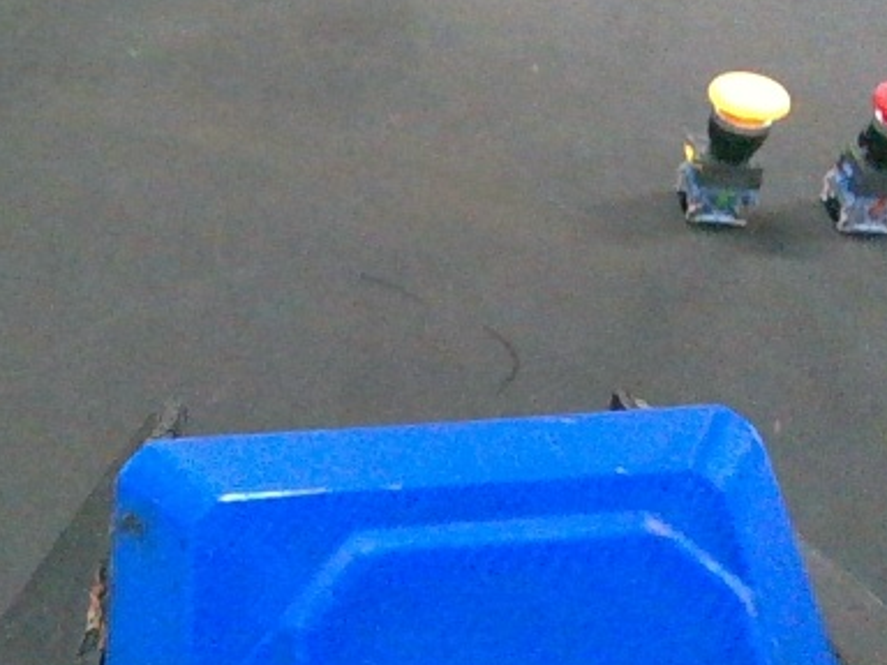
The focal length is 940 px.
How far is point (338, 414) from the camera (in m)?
0.42
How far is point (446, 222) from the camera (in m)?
0.52
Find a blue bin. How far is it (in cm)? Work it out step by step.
Pixel: (571, 594)
Endpoints: (114, 587), (807, 587)
Apparent size = 807 - 114 = 693 px
Actual size ≈ 5.0 cm
Depth = focal length × actual size / apparent size = 940 × 5.0 / 693 = 6.8 cm
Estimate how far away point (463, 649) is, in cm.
6.1
